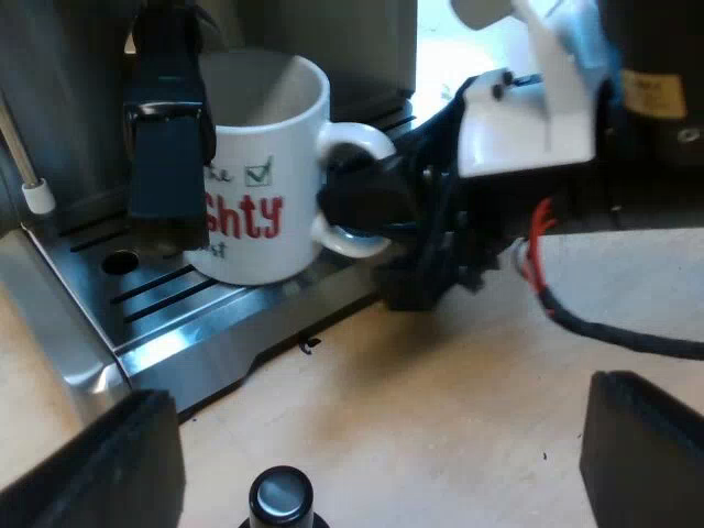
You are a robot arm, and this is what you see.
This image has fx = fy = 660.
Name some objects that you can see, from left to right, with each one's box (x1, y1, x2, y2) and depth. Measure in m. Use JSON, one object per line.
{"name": "silver espresso machine", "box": [0, 0, 420, 421], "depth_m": 0.326}
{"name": "black portafilter", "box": [123, 2, 216, 253], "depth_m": 0.201}
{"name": "black portafilter", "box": [240, 466, 328, 528], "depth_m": 0.255}

